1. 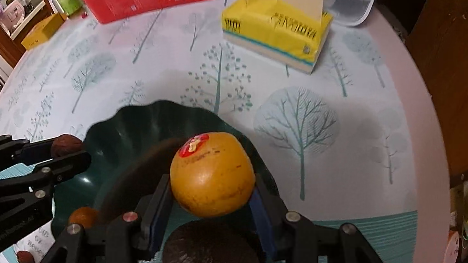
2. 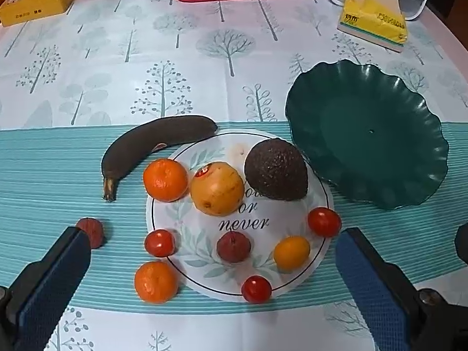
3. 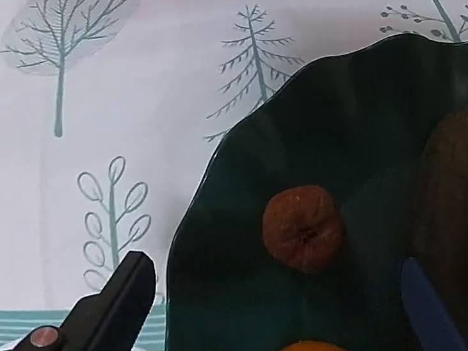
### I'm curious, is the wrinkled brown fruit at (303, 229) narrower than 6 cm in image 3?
yes

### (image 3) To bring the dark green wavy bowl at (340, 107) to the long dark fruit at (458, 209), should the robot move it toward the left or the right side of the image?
right

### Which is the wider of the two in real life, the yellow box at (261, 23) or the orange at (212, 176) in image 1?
yellow box

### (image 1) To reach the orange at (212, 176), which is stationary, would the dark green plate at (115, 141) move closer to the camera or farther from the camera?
closer

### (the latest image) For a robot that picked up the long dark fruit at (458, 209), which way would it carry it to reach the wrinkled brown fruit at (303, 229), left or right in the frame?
left

